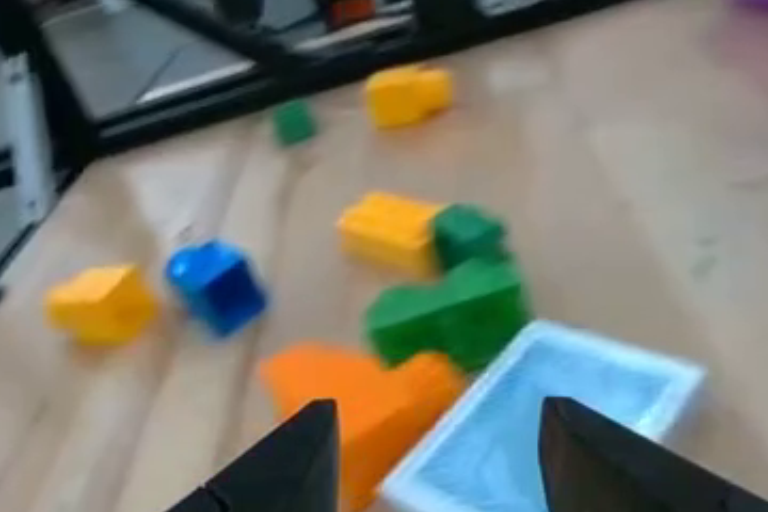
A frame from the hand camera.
For the blue brick at (216, 284) to end up at the pale blue card, does it shift right or left?
Options: left | right

right

To get to the blue brick at (216, 284), does the pale blue card need to travel up or down in the frame?
Options: down | up

up

Compared with the pale blue card, is the orange brick at (359, 414) on the right or the left in the picture?
Options: left | right

left

Find the green brick at (442, 314) in the image. Is the blue brick at (216, 284) to the right or left of it?
Options: right | left

left

Given the pale blue card, is the green brick at (442, 314) down or up from it in the picture?
Options: down | up

up

The blue brick at (216, 284): which way does the yellow brick at (387, 227) have to move to get there, right or left?
Options: left | right

left

